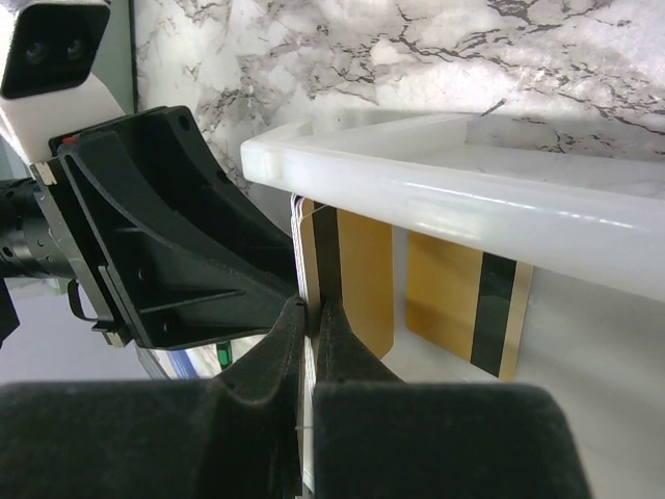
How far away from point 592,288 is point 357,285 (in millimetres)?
78

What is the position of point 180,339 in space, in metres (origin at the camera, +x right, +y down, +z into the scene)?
(-0.075, 0.042, 0.196)

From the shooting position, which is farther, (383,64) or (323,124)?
(323,124)

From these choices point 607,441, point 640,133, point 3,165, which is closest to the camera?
point 640,133

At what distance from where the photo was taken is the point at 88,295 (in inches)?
7.39

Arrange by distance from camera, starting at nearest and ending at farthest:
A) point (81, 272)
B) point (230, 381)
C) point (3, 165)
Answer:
point (230, 381)
point (81, 272)
point (3, 165)

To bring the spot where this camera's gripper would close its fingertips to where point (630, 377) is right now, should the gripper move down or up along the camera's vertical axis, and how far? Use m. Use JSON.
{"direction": "down", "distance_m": 0.020}

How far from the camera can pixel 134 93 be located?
0.394 m

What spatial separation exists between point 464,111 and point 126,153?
0.444ft

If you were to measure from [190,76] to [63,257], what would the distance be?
16.9 centimetres

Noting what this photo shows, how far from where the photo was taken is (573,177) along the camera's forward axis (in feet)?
0.330

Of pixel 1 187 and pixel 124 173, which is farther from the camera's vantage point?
pixel 1 187

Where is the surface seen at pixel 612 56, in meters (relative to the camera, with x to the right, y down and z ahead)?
(0.073, -0.052, 0.106)

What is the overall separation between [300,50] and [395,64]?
61 mm

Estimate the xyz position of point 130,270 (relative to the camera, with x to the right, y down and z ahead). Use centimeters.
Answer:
(-9.1, 0.8, 17.9)

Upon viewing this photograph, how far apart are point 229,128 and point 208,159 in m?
0.077

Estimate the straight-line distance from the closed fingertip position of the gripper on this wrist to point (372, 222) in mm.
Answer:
36

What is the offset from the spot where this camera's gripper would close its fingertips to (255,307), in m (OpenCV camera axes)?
(-0.031, 0.006, 0.038)

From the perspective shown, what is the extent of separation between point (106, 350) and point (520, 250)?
93.0 cm

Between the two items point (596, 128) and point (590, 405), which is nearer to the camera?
point (596, 128)

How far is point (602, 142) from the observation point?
0.372 feet

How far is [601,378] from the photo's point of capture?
133 mm

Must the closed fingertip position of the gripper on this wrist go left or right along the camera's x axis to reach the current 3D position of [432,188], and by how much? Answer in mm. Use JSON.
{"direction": "right", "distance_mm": 25}

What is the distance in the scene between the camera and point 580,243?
0.208 feet

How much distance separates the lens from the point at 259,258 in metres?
0.210

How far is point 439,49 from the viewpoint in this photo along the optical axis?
143mm

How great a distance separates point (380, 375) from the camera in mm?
80
